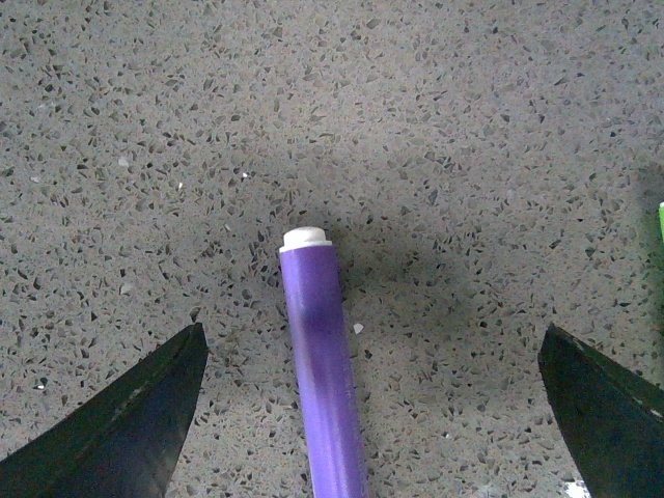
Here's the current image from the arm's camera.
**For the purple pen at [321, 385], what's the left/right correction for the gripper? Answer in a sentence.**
The side offset from the fingertips to the purple pen at [321, 385] works out to 0.012 metres to the left.

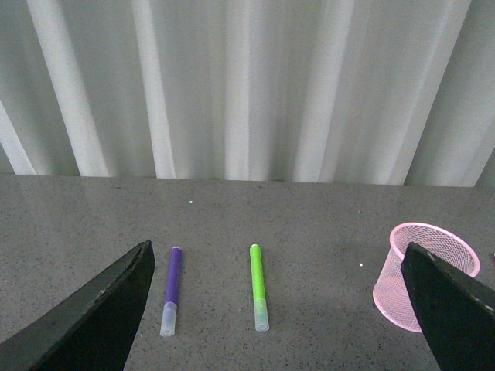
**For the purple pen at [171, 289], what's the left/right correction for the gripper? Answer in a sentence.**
The side offset from the fingertips to the purple pen at [171, 289] works out to 0.106 metres to the left.

